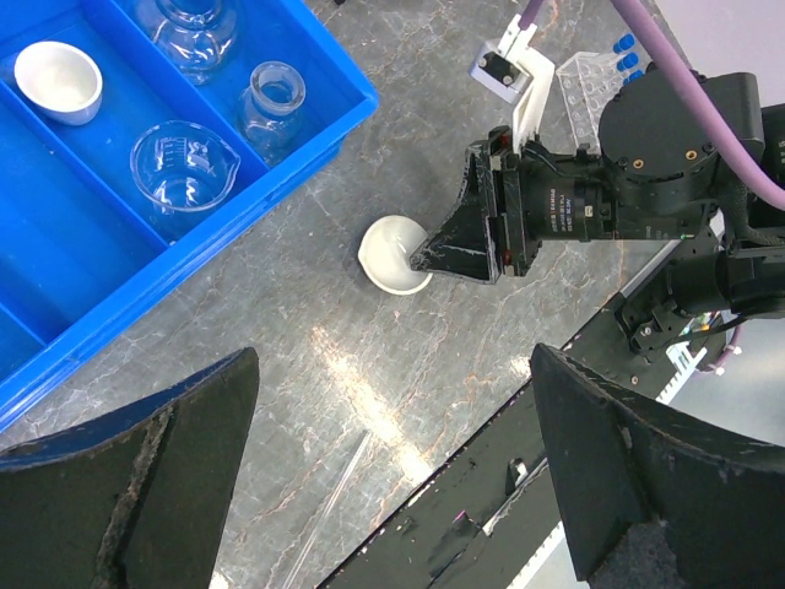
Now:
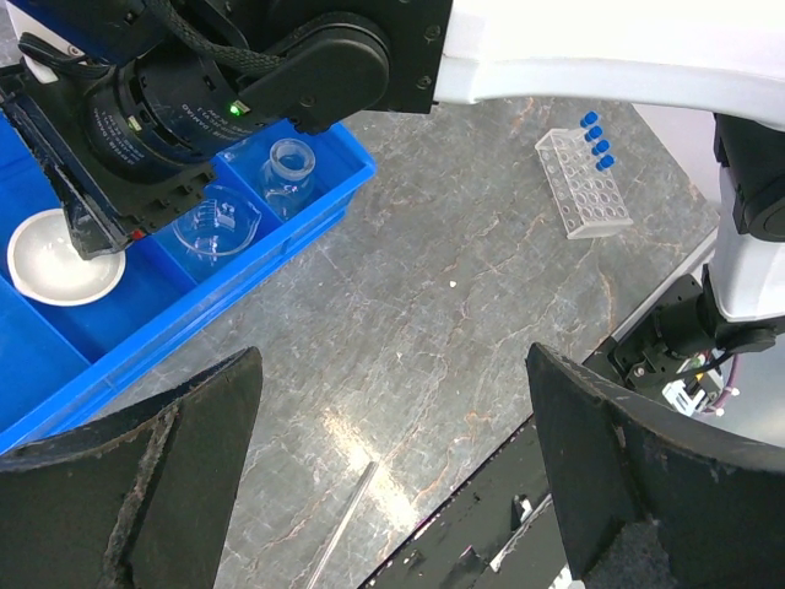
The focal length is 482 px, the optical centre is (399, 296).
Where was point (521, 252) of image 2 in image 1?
hidden
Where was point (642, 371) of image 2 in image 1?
[648, 330]
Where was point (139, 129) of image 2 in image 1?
moved
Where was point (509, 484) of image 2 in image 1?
[506, 448]
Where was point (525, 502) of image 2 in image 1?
[521, 466]
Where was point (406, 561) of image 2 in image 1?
[399, 528]
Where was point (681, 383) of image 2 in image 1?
[686, 343]
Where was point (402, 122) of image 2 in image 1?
[407, 36]
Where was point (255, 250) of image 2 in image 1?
[236, 204]
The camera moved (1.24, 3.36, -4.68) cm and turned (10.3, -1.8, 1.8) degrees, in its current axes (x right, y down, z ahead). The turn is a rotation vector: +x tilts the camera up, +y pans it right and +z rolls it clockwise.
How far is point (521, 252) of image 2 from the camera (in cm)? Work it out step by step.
Match in image 1: hidden, so can't triangulate
Estimated depth ≈ 53.9 cm
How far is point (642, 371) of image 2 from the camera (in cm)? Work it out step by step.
Match in image 1: (648, 330)
Lens distortion: small
Corrected for the turn = (648, 330) rotated by (-10.3, 1.8, -1.8) degrees = (677, 412)
Shift in y = 412 − 371 = 41 px
Pixels from centre = 412 − 296 = 116 px
Depth = (focal length × move down − pixels from centre × move ahead) ÷ shift = (482 × 3.36 − 116 × (-4.68)) ÷ 41 = (1619.52 − (-542.88)) ÷ 41 = 2162.4 ÷ 41 = 52.7 cm
